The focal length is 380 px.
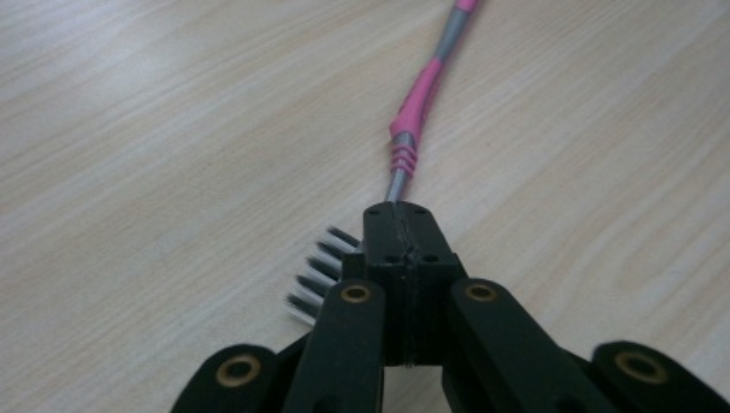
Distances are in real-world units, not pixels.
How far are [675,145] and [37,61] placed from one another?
0.253 meters

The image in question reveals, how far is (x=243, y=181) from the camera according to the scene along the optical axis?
5.08 inches

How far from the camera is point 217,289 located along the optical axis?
0.372ft

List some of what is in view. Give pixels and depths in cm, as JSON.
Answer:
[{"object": "toothbrush", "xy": [414, 121], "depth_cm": 13.5}]

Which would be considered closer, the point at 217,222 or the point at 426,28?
the point at 217,222

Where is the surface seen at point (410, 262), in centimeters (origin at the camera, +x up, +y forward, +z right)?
(-1.1, 7.7, 0.9)

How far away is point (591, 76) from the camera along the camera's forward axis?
0.151m

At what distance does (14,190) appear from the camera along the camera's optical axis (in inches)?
5.01

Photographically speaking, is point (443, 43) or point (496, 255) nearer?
point (496, 255)

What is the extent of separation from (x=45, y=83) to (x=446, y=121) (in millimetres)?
159

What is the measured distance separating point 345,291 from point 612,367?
44mm

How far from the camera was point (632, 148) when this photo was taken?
0.136 m

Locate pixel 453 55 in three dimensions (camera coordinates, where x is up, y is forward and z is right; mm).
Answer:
(63, 155, 37)

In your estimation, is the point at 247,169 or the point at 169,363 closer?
the point at 169,363

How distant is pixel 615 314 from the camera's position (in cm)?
11.2

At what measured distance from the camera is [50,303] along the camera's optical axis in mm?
112

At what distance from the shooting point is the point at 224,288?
11.4 cm

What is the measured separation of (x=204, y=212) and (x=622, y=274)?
0.136 metres
